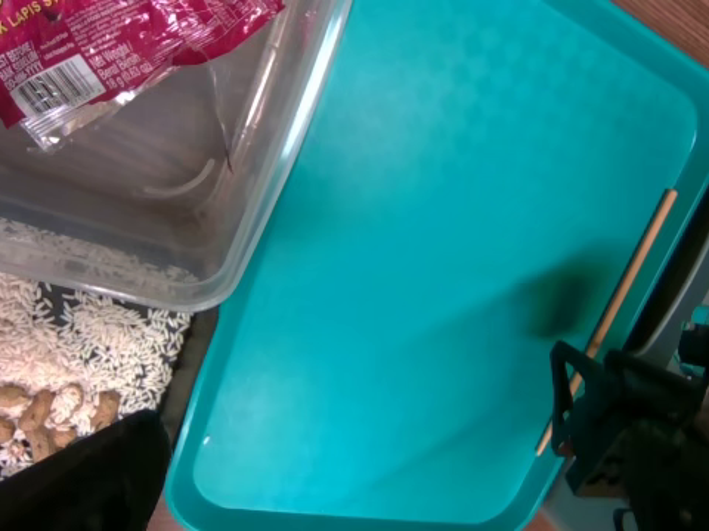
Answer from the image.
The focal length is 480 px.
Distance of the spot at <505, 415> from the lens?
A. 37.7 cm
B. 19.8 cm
A. 37.7 cm
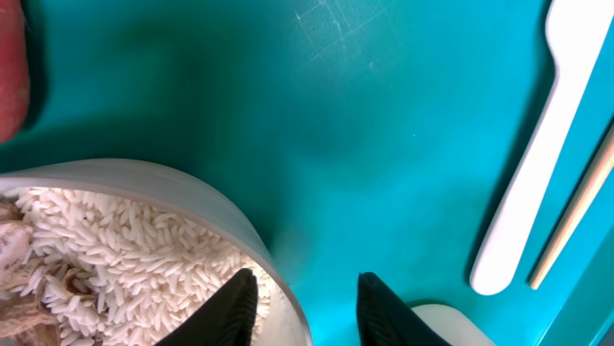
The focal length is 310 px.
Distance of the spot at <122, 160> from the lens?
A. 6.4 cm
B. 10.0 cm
B. 10.0 cm
